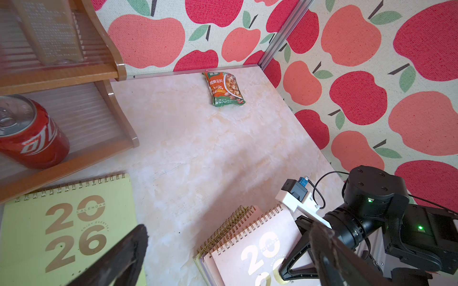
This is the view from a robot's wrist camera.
Prompt: Measuring in pixels up from the bottom edge of the photo, is the red can near (37, 127) at a greater height than the yellow-green calendar near (62, 224)?
Response: yes

Prompt: Would a small rightward step of the gripper, as seen by the wrist camera, shrink its side-to-side gap to the red can near (37, 127)?
Response: no

Prompt: Judged from the camera's view, is the sentence 'the yellow-green calendar near (62, 224) is not on the gripper's right' false or true?
Response: true

Prompt: In standard image coordinates, where y grows downward, which of the red can near (37, 127) or the yellow-green calendar near (62, 224) has the smaller y value?
Response: the red can

